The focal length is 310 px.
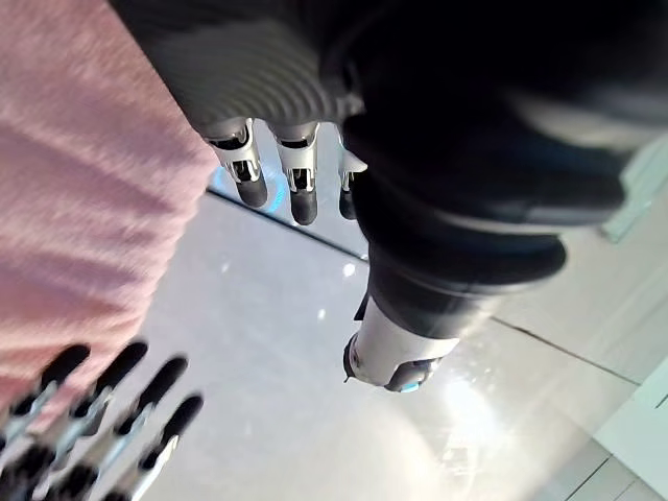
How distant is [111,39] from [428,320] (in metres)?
0.192

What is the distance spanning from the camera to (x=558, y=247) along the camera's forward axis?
2.89 inches

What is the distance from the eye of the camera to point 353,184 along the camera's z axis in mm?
92

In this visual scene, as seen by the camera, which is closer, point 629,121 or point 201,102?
point 629,121

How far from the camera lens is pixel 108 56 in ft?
0.505

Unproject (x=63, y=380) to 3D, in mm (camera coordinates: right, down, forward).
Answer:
(-171, 73, 193)

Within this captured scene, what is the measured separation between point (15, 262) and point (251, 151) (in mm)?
160

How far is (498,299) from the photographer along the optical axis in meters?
0.083

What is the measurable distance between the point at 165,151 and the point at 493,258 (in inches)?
7.38

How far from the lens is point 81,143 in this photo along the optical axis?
0.170m

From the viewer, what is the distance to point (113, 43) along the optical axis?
15.1 cm

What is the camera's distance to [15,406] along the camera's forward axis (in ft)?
0.589

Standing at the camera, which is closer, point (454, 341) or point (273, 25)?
point (273, 25)

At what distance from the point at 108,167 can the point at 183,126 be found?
0.158 feet

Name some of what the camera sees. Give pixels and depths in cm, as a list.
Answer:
- towel (74,209): 18.4 cm

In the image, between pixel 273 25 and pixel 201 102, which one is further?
pixel 201 102

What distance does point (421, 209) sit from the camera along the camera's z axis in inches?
2.71

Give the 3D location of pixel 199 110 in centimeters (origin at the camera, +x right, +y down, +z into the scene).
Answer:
(-5.4, -5.7, 12.0)
